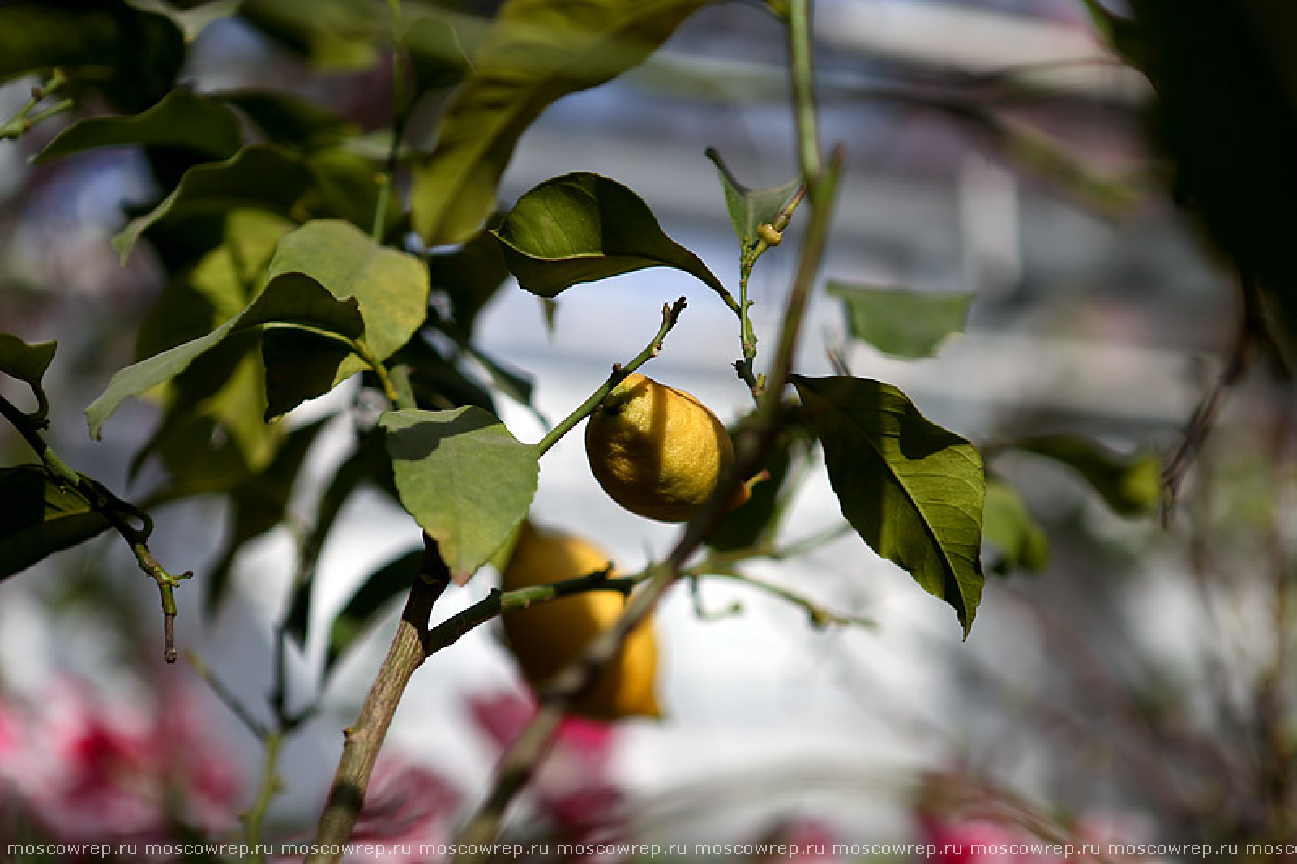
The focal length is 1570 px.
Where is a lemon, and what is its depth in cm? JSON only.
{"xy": [576, 626], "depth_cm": 63.0}
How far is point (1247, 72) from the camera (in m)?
0.307
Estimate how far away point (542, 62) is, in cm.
51.9
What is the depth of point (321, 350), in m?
0.483
